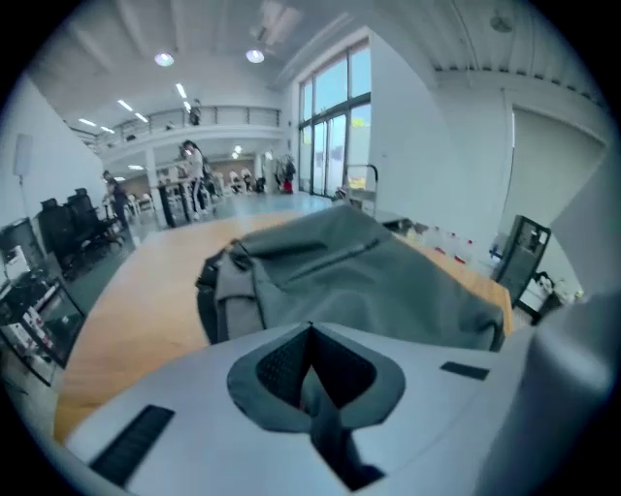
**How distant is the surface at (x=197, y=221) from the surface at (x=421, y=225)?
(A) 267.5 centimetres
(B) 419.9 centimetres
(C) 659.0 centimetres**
B

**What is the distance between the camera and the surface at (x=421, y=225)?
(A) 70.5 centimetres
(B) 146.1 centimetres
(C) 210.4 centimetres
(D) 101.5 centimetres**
C

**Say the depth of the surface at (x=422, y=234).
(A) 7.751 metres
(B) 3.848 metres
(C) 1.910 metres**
C

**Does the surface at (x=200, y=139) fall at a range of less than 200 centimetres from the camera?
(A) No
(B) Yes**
A

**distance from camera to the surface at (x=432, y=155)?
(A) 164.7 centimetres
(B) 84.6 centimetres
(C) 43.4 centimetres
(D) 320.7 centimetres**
A

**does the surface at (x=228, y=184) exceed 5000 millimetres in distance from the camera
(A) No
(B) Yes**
B

